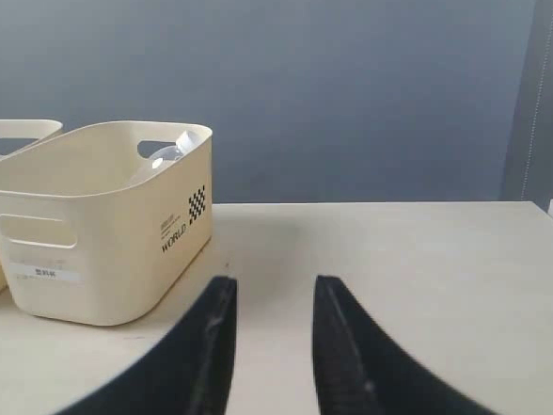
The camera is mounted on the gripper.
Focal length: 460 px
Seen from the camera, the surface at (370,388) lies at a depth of 72 millimetres.
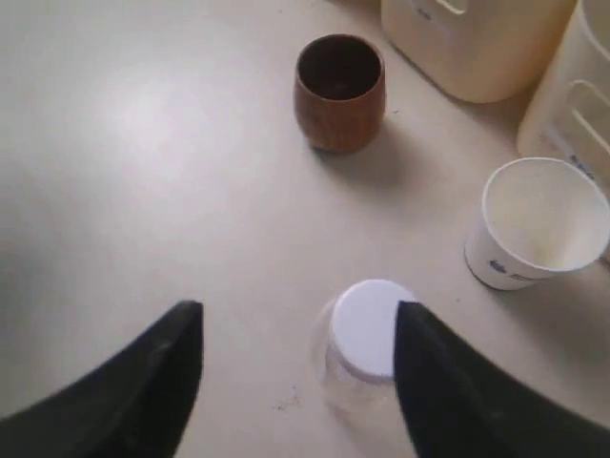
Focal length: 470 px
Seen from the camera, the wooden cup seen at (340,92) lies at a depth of 401 millimetres.
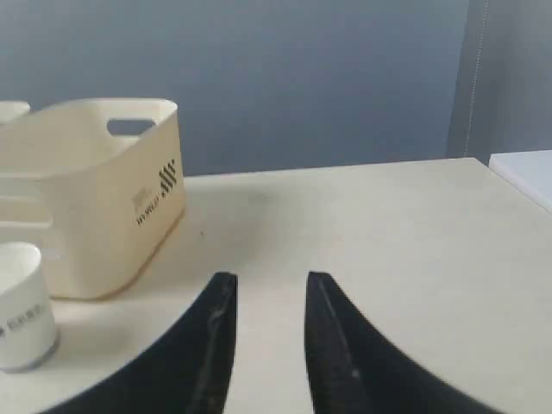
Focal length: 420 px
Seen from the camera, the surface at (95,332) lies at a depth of 400 millimetres.
